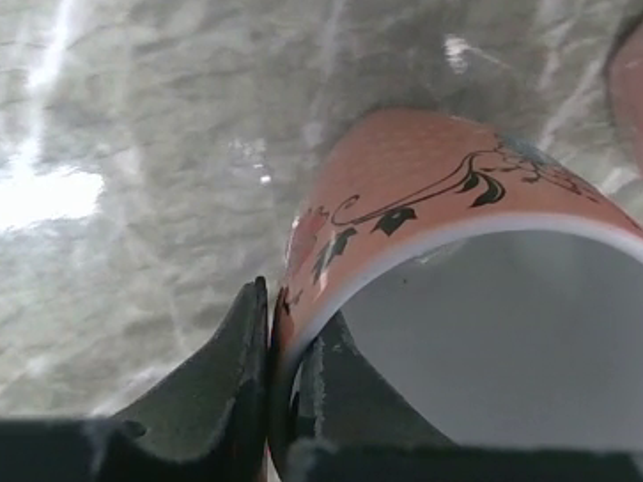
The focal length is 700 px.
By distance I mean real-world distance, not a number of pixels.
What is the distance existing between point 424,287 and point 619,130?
0.089 metres

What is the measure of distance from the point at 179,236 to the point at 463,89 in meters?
0.097

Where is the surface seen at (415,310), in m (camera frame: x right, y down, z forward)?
(0.025, 0.018, 0.185)

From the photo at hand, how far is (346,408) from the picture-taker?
8.4cm

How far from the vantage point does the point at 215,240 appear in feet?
0.707

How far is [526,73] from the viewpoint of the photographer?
21.1 centimetres

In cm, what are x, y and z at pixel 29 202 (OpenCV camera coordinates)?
(-8.4, -1.1, 19.9)

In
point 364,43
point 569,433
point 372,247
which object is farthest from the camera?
point 364,43

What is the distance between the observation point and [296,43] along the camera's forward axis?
0.193m

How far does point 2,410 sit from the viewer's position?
22.8 centimetres

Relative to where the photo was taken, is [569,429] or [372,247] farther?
[569,429]

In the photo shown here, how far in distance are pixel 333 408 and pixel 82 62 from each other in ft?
0.450

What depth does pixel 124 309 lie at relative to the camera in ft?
0.723

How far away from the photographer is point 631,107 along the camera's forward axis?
20.1 centimetres

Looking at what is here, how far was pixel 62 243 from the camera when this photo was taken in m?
0.206

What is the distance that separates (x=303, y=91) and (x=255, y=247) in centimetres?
5.2

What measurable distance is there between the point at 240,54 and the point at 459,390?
4.20 inches

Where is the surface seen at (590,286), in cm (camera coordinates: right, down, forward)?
(5.9, 1.0, 15.2)

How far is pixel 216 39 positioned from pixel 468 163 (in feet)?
0.299

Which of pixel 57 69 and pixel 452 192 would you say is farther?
pixel 57 69

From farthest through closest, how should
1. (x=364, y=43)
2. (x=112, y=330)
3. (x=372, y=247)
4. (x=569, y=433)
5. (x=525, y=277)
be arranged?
(x=112, y=330) > (x=364, y=43) > (x=525, y=277) > (x=569, y=433) > (x=372, y=247)

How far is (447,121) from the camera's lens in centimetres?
17.2

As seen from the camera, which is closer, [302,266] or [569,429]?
[302,266]
